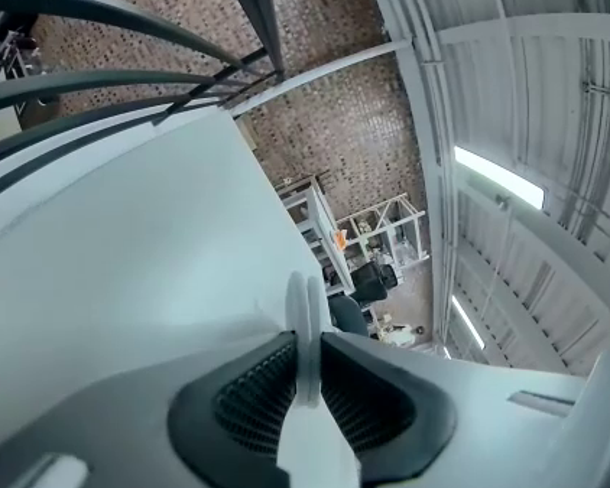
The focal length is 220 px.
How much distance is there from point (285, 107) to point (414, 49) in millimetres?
1795

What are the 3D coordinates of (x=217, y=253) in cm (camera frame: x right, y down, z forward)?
(-11.4, 1.3, 27.5)

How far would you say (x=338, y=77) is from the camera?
7.094 feet

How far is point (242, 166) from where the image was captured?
0.446 metres

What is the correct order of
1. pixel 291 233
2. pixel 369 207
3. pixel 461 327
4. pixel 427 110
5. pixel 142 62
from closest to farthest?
1. pixel 291 233
2. pixel 142 62
3. pixel 427 110
4. pixel 369 207
5. pixel 461 327

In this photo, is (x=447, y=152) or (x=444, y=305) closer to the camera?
(x=447, y=152)

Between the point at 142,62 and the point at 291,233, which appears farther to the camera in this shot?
the point at 142,62

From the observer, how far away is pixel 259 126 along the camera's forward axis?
8.085 feet

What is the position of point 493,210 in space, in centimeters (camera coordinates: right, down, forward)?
(218.1, -35.6, 203.6)

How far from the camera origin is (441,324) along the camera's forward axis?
4810 mm

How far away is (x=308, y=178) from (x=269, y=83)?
1.305 metres

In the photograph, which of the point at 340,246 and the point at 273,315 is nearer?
the point at 273,315

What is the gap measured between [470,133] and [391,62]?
4.404ft

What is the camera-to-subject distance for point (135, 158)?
17.6 cm

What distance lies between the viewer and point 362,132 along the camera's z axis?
2602 millimetres

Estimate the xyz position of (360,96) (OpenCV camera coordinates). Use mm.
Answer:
(693, -1832, 2313)

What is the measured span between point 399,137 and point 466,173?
1073mm

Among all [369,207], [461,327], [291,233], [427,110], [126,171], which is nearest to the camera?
[126,171]

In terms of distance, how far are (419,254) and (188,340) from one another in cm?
359.0

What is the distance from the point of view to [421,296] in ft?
16.180

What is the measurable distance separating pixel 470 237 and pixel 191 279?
4.209m

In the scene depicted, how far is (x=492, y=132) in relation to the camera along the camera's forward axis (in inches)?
70.82

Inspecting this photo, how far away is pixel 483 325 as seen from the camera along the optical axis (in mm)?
3438
